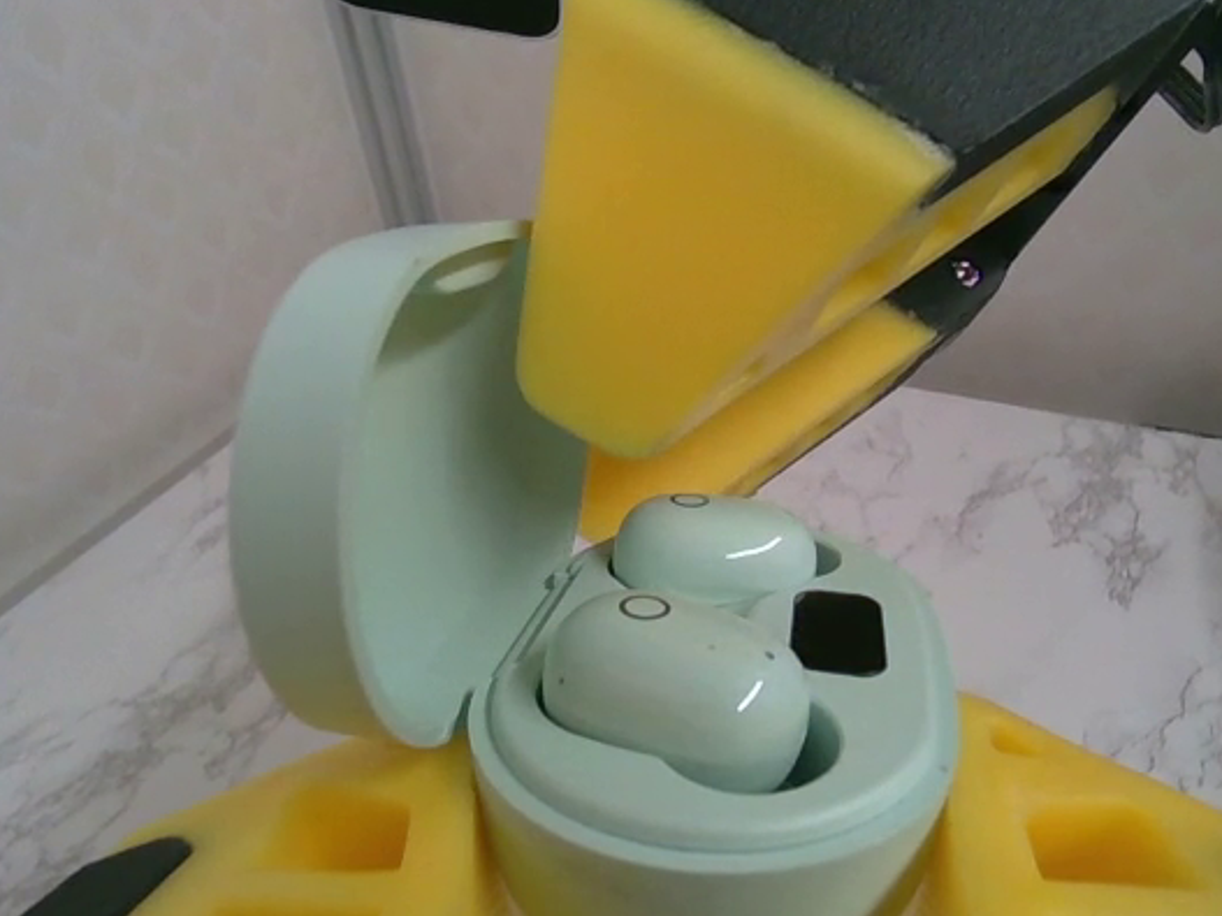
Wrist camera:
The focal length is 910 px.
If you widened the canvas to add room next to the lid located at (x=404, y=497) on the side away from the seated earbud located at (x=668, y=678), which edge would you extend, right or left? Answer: left
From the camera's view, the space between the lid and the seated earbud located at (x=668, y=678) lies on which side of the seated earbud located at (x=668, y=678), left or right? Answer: left
